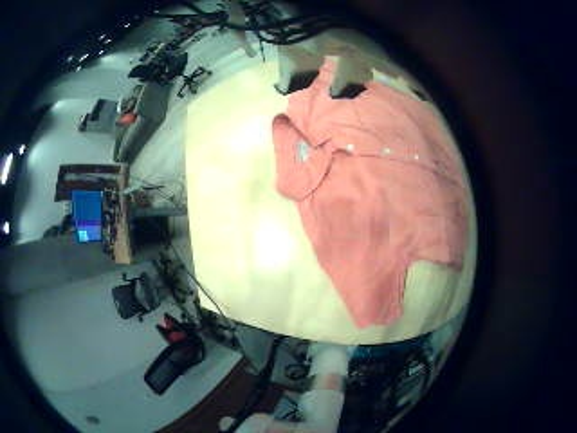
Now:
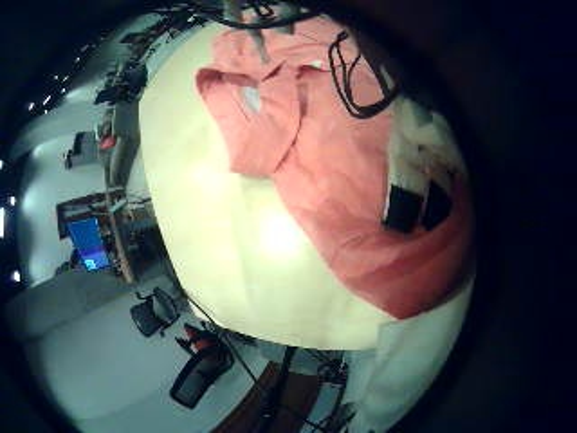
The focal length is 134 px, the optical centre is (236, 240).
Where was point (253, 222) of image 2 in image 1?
[274, 252]
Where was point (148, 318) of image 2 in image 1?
[128, 301]
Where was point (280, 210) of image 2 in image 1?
[291, 251]
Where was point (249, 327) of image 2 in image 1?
[249, 317]
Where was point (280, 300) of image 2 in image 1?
[277, 299]
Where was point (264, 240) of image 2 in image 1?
[277, 264]
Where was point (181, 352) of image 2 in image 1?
[156, 340]
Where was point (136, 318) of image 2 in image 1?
[116, 298]
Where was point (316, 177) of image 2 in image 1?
[314, 244]
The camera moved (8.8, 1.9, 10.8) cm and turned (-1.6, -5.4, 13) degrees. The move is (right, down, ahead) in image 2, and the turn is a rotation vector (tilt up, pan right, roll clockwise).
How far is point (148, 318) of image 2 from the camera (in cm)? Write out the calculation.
Same point in image 1: (128, 301)
Lens distortion: too large to triangulate
Estimated depth ≈ 136.6 cm
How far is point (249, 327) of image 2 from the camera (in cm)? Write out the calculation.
Same point in image 1: (249, 317)
Lens distortion: too large to triangulate
Estimated depth ≈ 22.4 cm
